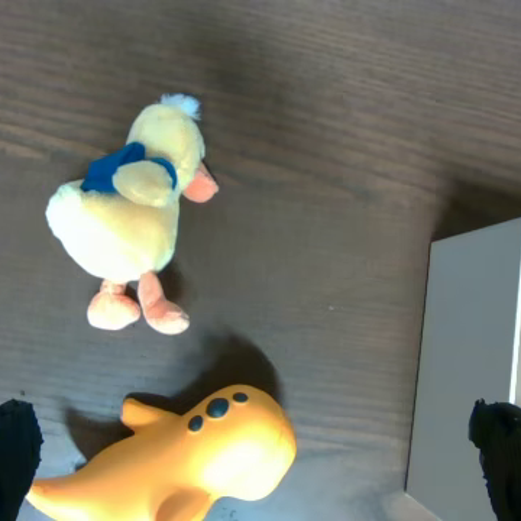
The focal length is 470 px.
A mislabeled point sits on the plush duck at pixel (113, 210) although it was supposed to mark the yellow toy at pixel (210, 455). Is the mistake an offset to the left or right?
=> left
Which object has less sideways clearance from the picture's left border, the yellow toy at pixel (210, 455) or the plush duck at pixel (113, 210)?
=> the plush duck
